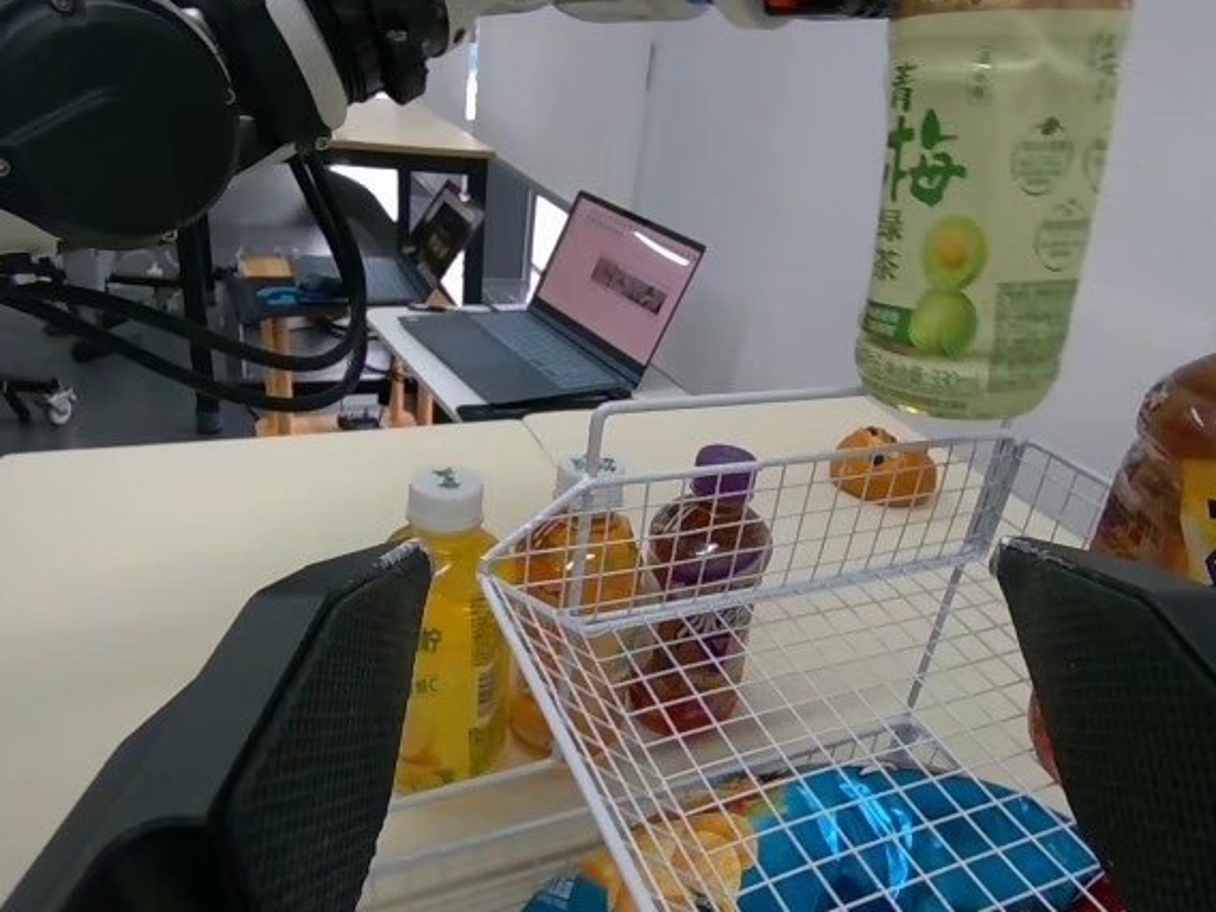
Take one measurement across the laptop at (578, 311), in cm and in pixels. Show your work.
Actual size ≈ 35.0 cm
Endpoints: (472, 387), (684, 238)
Size in pixels = √((684 − 472)² + (387 − 238)²) = 259 px
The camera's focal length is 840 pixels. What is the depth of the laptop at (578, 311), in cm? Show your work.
Depth = focal length × actual size / size in pixels = 840 × 35.0 / 259 = 113.5 cm
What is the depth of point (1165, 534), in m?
0.201
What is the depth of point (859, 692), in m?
0.482
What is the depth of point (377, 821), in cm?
8.3
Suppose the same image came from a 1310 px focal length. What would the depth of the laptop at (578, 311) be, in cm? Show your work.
Depth = focal length × actual size / size in pixels = 1310 × 35.0 / 259 = 177.0 cm
